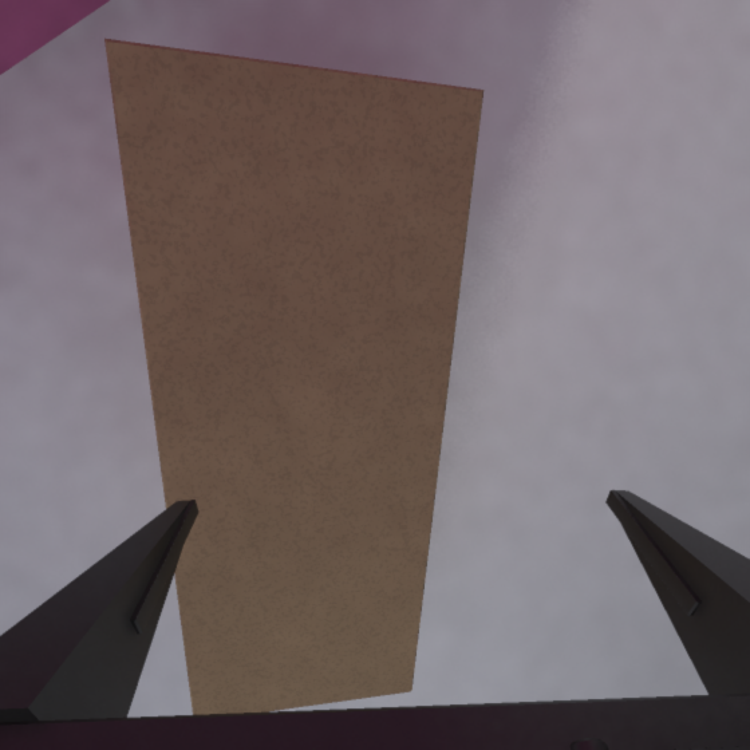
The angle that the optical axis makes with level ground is 70°.
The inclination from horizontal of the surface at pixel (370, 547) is 0°.
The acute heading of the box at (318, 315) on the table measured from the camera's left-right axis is 87°.
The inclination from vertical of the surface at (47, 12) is 0°.
